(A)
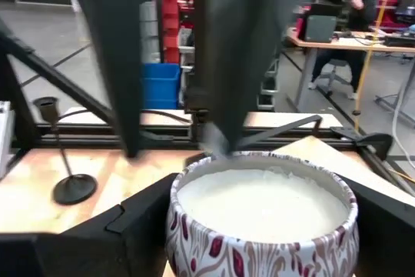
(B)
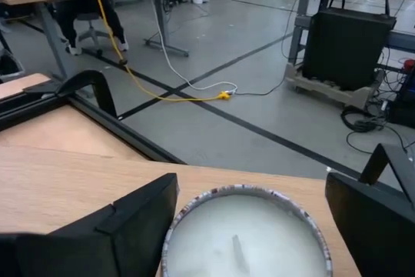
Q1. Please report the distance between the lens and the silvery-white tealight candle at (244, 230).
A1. 0.095 m

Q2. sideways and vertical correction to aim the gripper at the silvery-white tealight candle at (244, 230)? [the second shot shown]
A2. left: 0.003 m and down: 0.010 m

